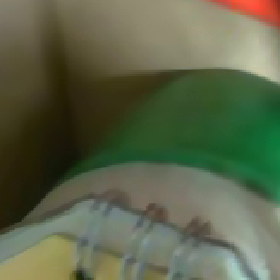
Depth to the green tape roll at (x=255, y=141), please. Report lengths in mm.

approx. 135 mm

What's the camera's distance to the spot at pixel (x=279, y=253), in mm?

approx. 113 mm

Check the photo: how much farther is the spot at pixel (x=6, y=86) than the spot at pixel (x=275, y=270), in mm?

approx. 62 mm

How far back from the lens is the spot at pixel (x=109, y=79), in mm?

approx. 187 mm

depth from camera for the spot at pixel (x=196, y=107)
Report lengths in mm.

approx. 150 mm

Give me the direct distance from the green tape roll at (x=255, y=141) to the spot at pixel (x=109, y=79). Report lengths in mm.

approx. 67 mm

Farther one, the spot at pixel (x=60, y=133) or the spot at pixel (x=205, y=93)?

the spot at pixel (x=60, y=133)

